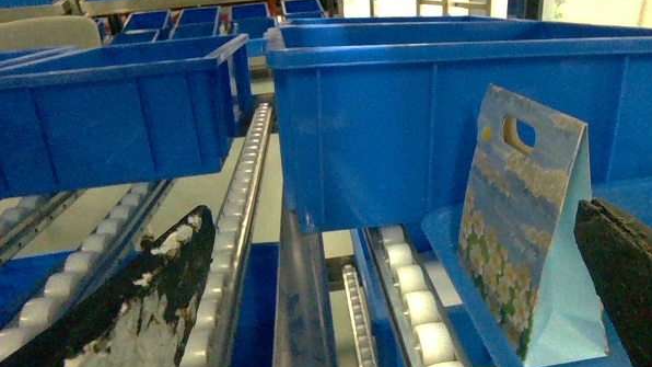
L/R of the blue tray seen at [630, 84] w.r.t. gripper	right
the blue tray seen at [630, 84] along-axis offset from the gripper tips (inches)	12.2
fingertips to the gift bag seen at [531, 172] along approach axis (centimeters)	14.3
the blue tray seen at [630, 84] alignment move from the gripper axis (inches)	10.1 to the right and 4.8 down
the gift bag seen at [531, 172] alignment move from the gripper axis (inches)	3.8 to the right and 3.9 down
